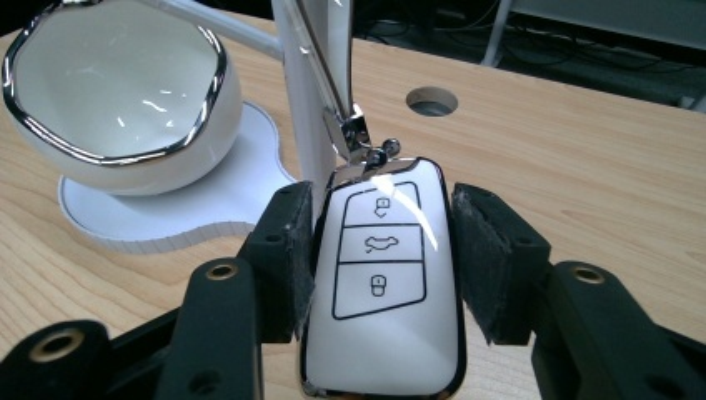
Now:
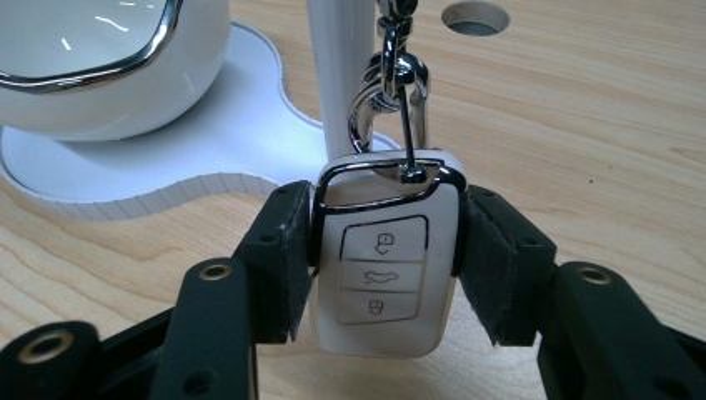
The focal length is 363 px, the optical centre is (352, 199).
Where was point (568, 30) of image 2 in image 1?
[501, 114]
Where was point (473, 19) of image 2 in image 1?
[432, 99]
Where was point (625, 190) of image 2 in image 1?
hidden
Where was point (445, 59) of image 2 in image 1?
[404, 134]
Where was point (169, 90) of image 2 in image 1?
[197, 162]
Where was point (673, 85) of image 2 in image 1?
[572, 162]
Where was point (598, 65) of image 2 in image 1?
[520, 144]
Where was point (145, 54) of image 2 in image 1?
[185, 141]
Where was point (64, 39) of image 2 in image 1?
[119, 118]
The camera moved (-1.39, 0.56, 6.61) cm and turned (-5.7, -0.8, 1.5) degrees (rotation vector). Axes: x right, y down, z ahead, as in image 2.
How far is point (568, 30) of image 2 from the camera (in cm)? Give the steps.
Same point in image 1: (501, 114)
Lens distortion: small
Corrected for the turn = (501, 114) rotated by (5.7, 0.8, -1.5) degrees = (509, 70)
Shift in x = 509 - 568 = -59 px
Pixels from centre = 509 - 352 = 157 px
Depth = (focal length * move right - pixels from centre * move ahead) / shift = (363 * (-1.39) - 157 * 6.61) / (-59) = (-504.57 - 1037.77) / (-59) = -1542.34 / (-59) = 26.1 cm
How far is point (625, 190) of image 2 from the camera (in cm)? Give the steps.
Same point in image 1: hidden, so can't triangulate
Depth by eye ~ 17.6 cm
